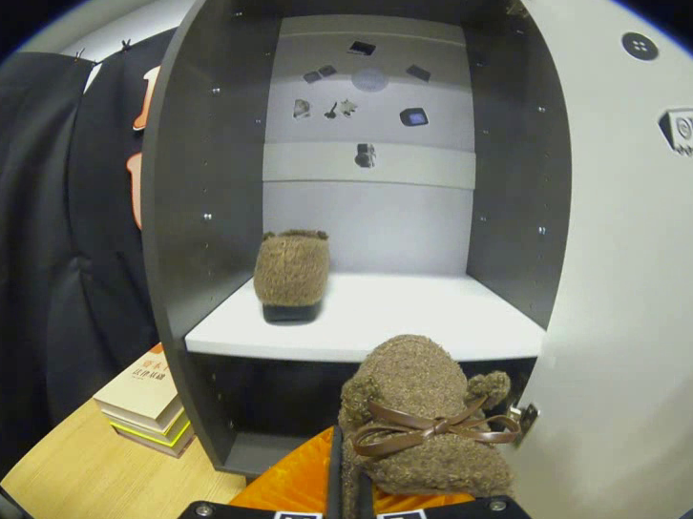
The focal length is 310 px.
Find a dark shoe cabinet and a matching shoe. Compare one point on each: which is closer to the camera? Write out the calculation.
Dark shoe cabinet: pixel (185, 231), depth ≈ 23.8 cm
Matching shoe: pixel (293, 274), depth ≈ 26.8 cm
Depths: 23.8 < 26.8
Answer: dark shoe cabinet
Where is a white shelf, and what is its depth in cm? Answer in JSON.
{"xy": [415, 318], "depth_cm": 31.8}
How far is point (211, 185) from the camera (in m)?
0.27
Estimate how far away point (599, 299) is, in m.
0.19
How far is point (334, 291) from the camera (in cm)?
39.4
